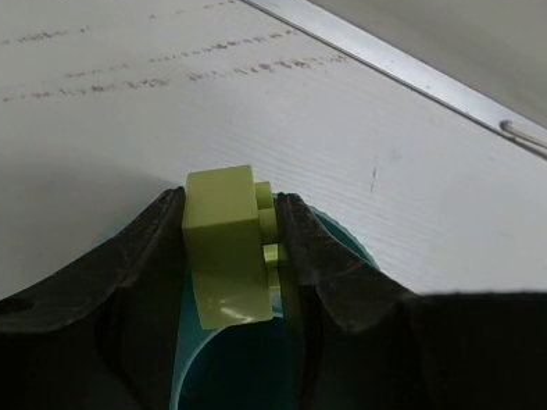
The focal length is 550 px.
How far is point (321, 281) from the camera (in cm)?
8.5
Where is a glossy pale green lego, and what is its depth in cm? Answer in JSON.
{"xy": [229, 223], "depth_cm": 13.4}
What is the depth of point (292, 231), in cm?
11.0
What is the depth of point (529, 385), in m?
0.03
